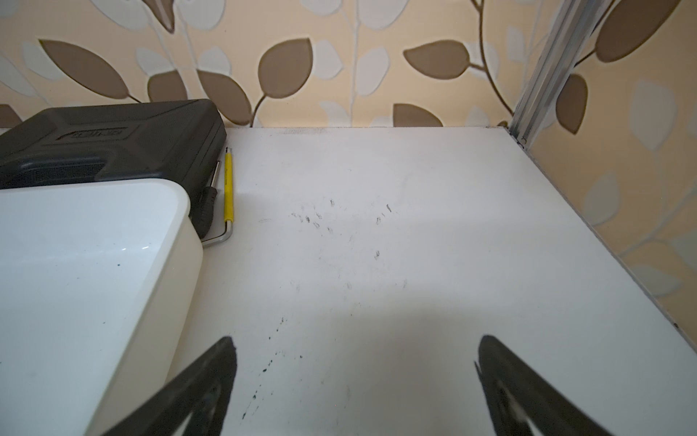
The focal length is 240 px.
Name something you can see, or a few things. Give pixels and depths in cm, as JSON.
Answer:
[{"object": "black hard case", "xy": [113, 138], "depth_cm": 27.9}, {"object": "yellow-sleeved hex key", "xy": [227, 184], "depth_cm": 31.5}]

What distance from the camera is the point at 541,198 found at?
31.5 cm

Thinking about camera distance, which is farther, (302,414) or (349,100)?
(349,100)

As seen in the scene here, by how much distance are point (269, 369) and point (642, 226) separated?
435 mm

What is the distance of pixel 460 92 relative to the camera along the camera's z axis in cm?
42.9

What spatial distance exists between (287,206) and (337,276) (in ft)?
0.376

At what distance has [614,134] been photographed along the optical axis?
12.62 inches

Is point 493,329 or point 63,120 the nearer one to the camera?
point 493,329

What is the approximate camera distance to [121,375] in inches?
5.13

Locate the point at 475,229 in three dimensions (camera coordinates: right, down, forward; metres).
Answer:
(0.139, 0.016, 0.277)

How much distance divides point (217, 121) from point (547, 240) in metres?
0.453

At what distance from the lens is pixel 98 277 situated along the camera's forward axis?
9.01 inches

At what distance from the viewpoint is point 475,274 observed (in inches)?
9.30

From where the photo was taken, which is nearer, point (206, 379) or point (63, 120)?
point (206, 379)

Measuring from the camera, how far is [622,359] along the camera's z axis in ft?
0.612

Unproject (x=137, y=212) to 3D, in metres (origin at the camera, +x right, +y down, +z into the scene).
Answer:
(-0.202, -0.001, 0.228)

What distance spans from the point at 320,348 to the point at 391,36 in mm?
411

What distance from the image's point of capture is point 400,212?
0.296 metres
